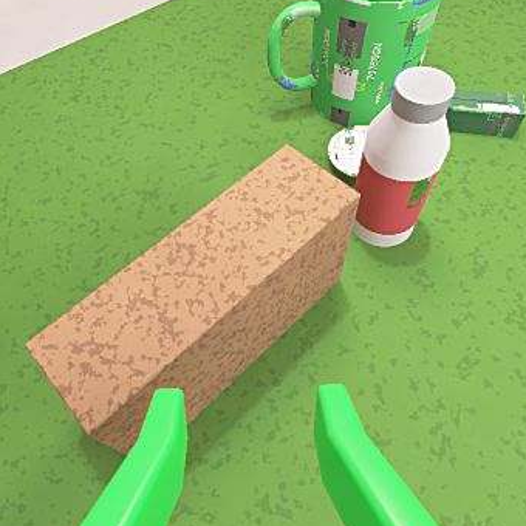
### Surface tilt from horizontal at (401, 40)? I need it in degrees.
About 89 deg

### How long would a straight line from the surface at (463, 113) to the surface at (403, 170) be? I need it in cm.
About 14.9 cm

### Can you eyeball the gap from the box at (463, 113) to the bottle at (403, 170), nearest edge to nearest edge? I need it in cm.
About 8.1 cm

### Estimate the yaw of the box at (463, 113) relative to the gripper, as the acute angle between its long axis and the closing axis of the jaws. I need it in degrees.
About 14 deg

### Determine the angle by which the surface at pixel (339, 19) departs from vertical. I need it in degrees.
About 0 deg

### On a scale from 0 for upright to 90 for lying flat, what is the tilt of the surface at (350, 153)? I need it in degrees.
About 89 deg

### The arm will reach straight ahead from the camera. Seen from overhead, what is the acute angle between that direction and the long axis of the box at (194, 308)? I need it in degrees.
About 48 deg

